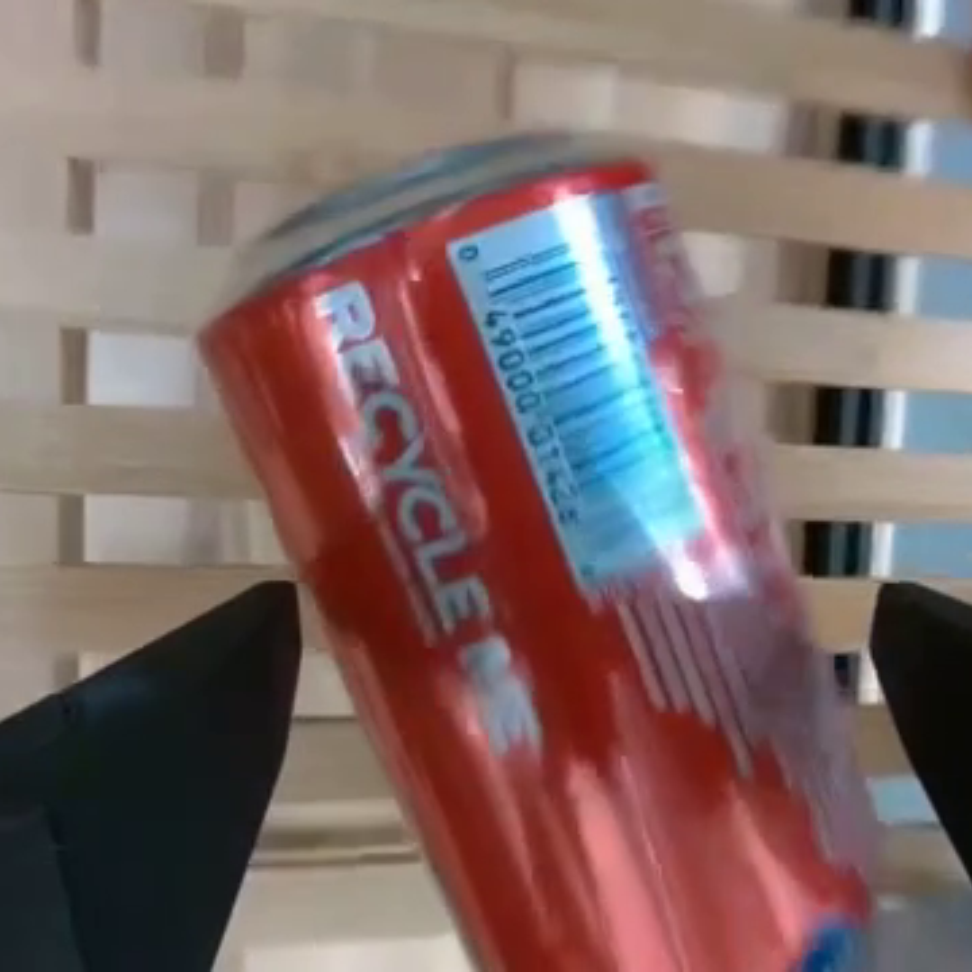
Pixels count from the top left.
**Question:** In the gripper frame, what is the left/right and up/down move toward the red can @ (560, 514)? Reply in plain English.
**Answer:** Before approaching the red can @ (560, 514), the arm must first move 0.7 cm left and 2.0 cm up.

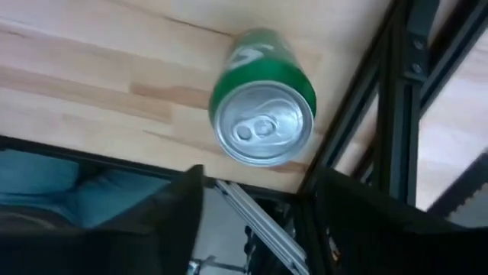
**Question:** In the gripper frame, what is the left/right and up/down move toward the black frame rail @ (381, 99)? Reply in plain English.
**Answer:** Before approaching the black frame rail @ (381, 99), the arm must first move 9.6 cm right and 1.5 cm up.

